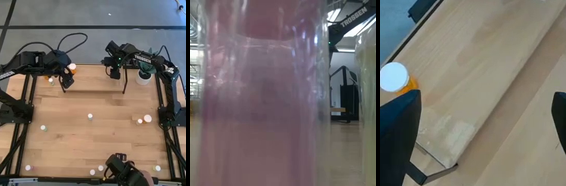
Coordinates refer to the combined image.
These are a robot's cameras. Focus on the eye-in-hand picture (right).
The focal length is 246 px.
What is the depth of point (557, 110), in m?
0.100
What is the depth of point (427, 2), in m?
0.948
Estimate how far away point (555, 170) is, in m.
0.392
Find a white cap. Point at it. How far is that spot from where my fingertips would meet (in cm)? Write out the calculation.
Where the fingertips would meet: pixel (487, 104), depth: about 11.0 cm
White cap: pixel (393, 78), depth: about 36.6 cm
Forward = object depth - fingertip depth = 36.6 - 11.0 = 25.6 cm
Right of the fingertips: about -11.7 cm
Down from the fingertips: about 0.5 cm
Total distance = sqrt(forward^2 + right^2 + down^2) = sqrt(25.6^2 + (-11.7)^2 + 0.5^2) = 28.2 cm
